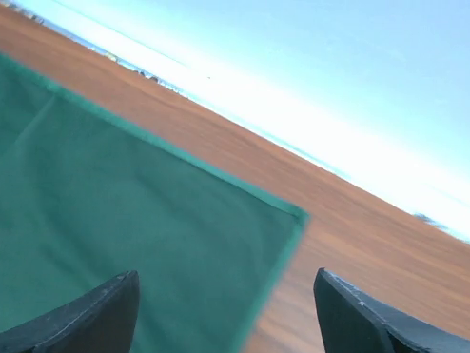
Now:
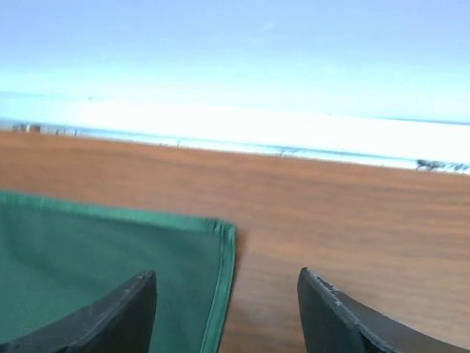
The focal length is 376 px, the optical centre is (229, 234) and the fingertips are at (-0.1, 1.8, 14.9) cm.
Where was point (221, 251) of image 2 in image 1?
[293, 228]
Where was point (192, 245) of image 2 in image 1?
[274, 217]
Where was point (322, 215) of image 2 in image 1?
[360, 227]
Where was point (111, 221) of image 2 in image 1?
[219, 180]
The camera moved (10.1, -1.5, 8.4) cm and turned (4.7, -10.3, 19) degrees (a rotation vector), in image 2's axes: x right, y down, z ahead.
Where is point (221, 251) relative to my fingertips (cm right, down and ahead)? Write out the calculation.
In image 1: (293, 228)
Lens distortion: small
Without the rotation = (293, 228) rotated by (-4.7, 10.3, -19) degrees = (364, 226)
Shift in x = 364 - 221 = 143 px
Pixels from centre = 364 - 229 = 135 px
Depth = (focal length * move right - pixels from centre * move ahead) / shift = (376 * 10.1 - 135 * 8.4) / 143 = (3797.6 - 1134) / 143 = 2663.6 / 143 = 18.6 cm
Right of the camera = (x - centre x) * depth / focal length = (221 - 229) * 18.6 / 376 = -0.4 cm
Down from the camera = (y - centre y) * depth / focal length = (251 - 234) * 18.6 / 376 = 0.8 cm
Offset = (right, down, depth) - fingertips = (-0.4, 0.8, 18.6) - (-0.1, 1.8, 14.9) = (-0.3, -1.0, 3.7) cm
Between the fingers? no
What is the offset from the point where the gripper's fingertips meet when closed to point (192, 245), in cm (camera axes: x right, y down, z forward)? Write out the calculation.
In image 1: (274, 217)
Lens distortion: small
Without the rotation = (274, 217) rotated by (-4.7, 10.3, -19) degrees = (340, 222)
Shift in x = 340 - 192 = 148 px
Pixels from centre = 340 - 229 = 111 px
Depth = (focal length * move right - pixels from centre * move ahead) / shift = (376 * 10.1 - 111 * 8.4) / 148 = (3797.6 - 932.4) / 148 = 2865.2 / 148 = 19.4 cm
Right of the camera = (x - centre x) * depth / focal length = (192 - 229) * 19.4 / 376 = -1.9 cm
Down from the camera = (y - centre y) * depth / focal length = (245 - 234) * 19.4 / 376 = 0.6 cm
Offset = (right, down, depth) - fingertips = (-1.9, 0.6, 19.4) - (-0.1, 1.8, 14.9) = (-1.8, -1.2, 4.5) cm
Between the fingers? no
